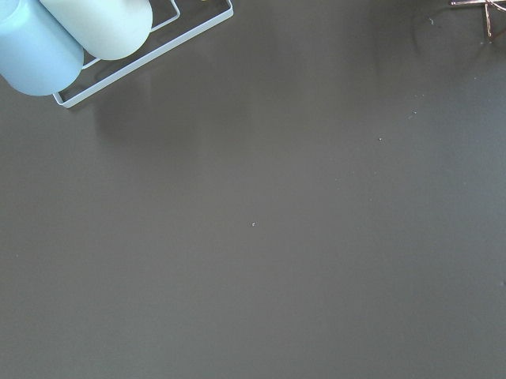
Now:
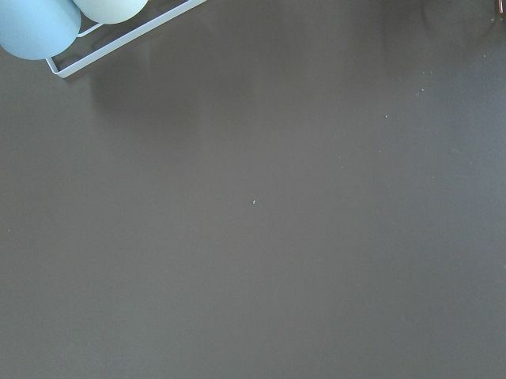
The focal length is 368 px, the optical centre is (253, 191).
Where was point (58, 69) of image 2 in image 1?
[63, 100]
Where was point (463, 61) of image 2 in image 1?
[454, 84]
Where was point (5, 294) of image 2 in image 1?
[13, 318]
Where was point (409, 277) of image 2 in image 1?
[407, 296]
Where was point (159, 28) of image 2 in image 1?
[159, 58]
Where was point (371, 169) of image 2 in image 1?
[367, 191]
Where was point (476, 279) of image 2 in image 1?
[473, 297]
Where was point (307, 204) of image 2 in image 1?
[305, 226]
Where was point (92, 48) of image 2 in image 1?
[95, 79]
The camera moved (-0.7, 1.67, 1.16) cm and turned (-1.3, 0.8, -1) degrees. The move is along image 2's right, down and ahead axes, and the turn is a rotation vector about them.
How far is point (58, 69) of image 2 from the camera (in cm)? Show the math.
Match in image 1: (63, 100)
Lens distortion: small
With the camera's turn undone = (63, 100) rotated by (1.3, -0.8, 1) degrees = (57, 87)
Shift in y = 87 - 69 = 18 px
Pixels from centre = 87 - 191 = -104 px
Depth = (focal length * move down - pixels from centre * move ahead) / shift = (368 * 1.67 - (-104) * 1.16) / 18 = (614.56 - (-120.64)) / 18 = 735.2 / 18 = 40.8 cm
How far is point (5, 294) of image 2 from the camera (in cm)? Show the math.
Match in image 1: (13, 318)
Lens distortion: small
With the camera's turn undone = (13, 318) rotated by (1.3, -0.8, 1) degrees = (5, 306)
Shift in y = 306 - 294 = 12 px
Pixels from centre = 306 - 191 = 115 px
Depth = (focal length * move down - pixels from centre * move ahead) / shift = (368 * 1.67 - 115 * 1.16) / 12 = (614.56 - 133.4) / 12 = 481.16 / 12 = 40.1 cm
